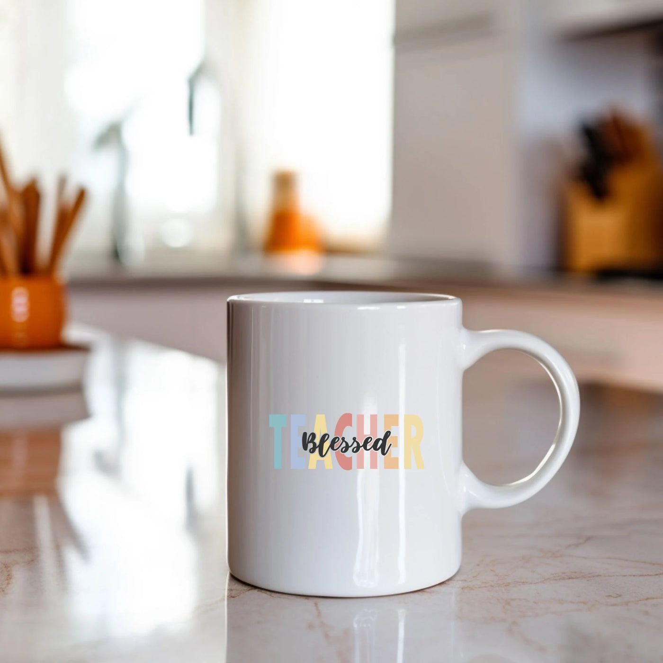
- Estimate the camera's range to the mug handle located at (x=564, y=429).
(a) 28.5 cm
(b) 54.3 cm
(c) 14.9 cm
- b
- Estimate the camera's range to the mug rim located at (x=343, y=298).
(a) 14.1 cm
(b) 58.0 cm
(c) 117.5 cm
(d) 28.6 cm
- b
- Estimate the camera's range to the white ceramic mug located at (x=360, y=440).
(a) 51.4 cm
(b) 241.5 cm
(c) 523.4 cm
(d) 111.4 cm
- a
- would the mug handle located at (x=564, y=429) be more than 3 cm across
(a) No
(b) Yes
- b
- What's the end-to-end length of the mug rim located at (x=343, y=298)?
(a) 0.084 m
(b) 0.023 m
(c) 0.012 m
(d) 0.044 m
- a
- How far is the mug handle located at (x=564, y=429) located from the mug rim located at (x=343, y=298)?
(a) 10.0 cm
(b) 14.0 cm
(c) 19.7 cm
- a
